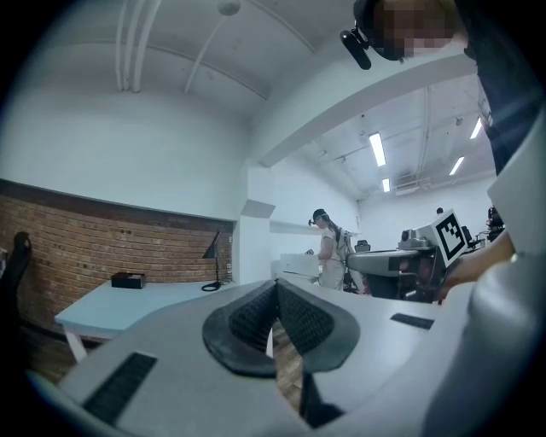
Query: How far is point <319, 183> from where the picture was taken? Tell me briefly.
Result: It's 9.6 ft away.
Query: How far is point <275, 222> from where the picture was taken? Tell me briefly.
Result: It's 6.0 ft away.
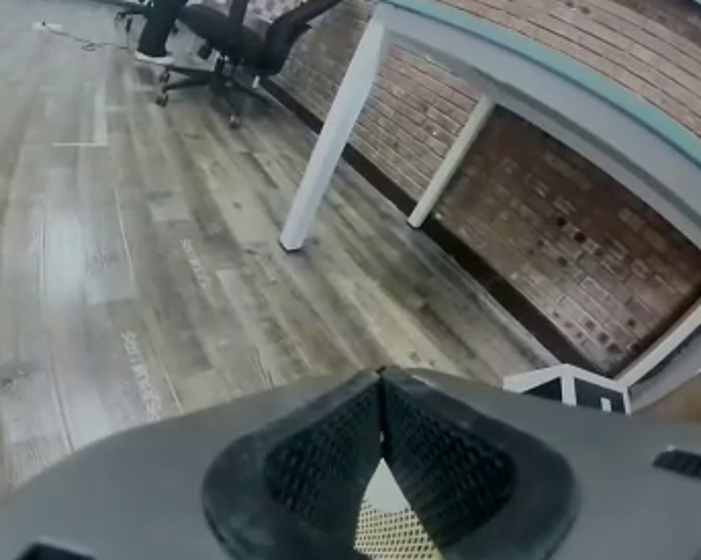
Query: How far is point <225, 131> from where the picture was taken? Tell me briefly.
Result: It's 4.4 ft away.
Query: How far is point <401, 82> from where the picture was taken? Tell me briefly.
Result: It's 4.4 ft away.
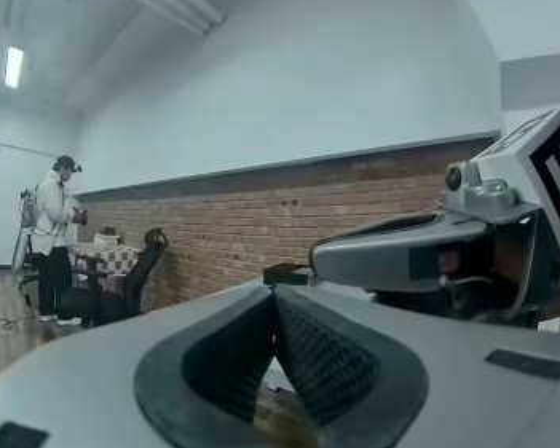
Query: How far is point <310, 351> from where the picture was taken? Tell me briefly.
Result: It's 0.3 ft away.
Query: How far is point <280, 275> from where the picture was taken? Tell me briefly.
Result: It's 4.1 ft away.
